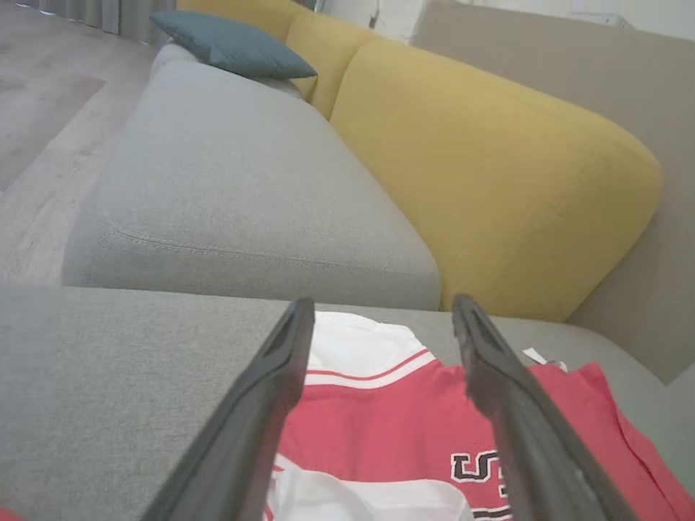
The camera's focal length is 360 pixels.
Input: Looking at this photo, what's the depth of the spot at pixel (260, 265)?
Output: 48.9cm
Input: Looking at this photo, what's the depth of the spot at pixel (525, 129)?
Output: 60.2cm
Input: Looking at this photo, what's the depth of the spot at pixel (40, 274)?
Output: 74.6cm
Input: Looking at this photo, what's the depth of the spot at pixel (213, 61)?
Output: 128.2cm
